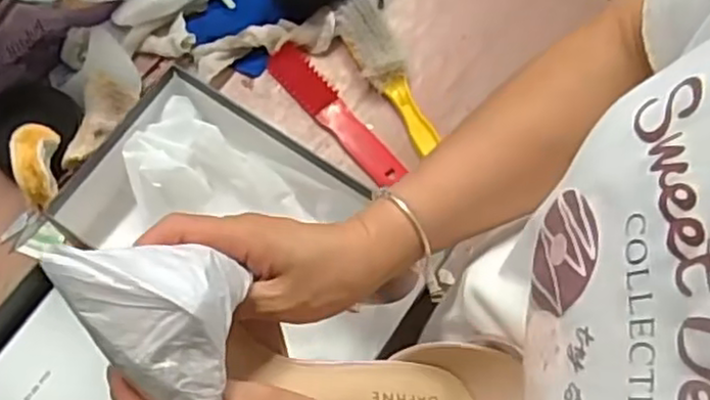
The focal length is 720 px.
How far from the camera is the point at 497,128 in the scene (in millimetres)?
424

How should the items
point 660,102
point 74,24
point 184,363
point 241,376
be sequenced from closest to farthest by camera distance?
point 660,102 → point 184,363 → point 241,376 → point 74,24

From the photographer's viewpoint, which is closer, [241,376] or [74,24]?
[241,376]

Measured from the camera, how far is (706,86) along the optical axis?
0.277 m

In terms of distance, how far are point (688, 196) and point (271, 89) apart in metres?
0.522

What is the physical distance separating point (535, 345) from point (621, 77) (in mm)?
167

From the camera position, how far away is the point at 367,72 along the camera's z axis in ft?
2.346

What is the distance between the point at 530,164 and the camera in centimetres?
41.3

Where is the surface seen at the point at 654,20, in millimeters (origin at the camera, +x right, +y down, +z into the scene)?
(148, -89, 382)

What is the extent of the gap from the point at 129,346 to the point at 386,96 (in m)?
0.454

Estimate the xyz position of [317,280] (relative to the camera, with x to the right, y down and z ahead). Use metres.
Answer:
(-0.022, 0.044, 0.390)

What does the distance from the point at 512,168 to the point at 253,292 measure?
159 millimetres

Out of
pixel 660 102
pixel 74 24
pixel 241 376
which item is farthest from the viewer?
pixel 74 24

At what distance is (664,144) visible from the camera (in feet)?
0.920

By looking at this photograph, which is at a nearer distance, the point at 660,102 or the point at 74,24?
the point at 660,102

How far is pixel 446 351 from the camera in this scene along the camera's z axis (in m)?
0.411

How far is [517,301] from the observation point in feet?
1.268

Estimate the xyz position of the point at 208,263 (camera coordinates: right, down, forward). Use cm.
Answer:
(-7.4, 3.2, 35.3)

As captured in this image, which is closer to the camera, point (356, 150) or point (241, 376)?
point (241, 376)

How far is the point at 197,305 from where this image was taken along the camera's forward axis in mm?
332

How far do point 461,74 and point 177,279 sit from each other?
474mm

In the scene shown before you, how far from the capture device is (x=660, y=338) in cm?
26.3

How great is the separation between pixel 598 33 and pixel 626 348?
21.4 centimetres
